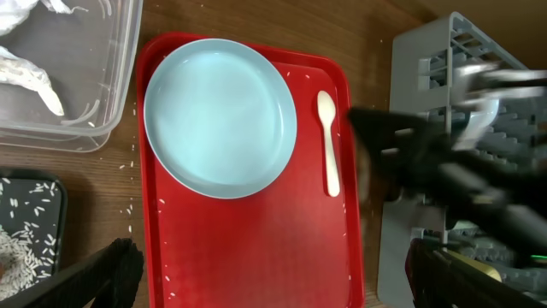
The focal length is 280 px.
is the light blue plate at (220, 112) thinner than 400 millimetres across yes
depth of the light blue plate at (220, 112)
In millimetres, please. approximately 331 millimetres
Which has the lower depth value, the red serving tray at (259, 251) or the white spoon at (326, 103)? the red serving tray
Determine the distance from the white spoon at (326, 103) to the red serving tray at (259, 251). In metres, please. approximately 0.228 metres
